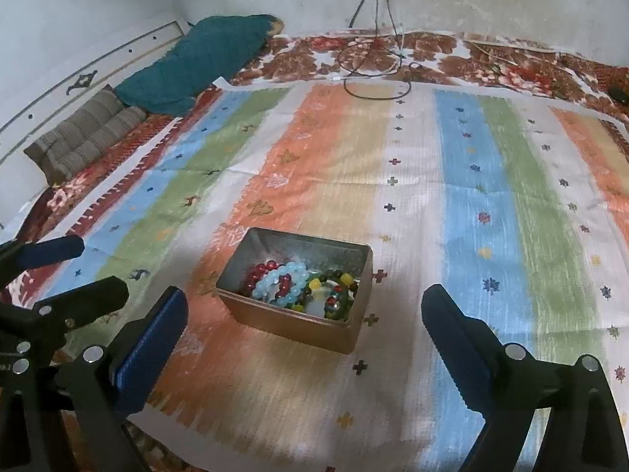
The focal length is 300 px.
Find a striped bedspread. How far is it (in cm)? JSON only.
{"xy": [530, 205], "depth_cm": 37.0}
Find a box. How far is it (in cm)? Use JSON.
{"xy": [259, 245], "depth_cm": 35.4}
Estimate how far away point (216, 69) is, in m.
0.876
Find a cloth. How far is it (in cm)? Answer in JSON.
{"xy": [221, 44], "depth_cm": 90.9}
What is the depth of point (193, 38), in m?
0.940
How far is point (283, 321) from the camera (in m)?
0.269
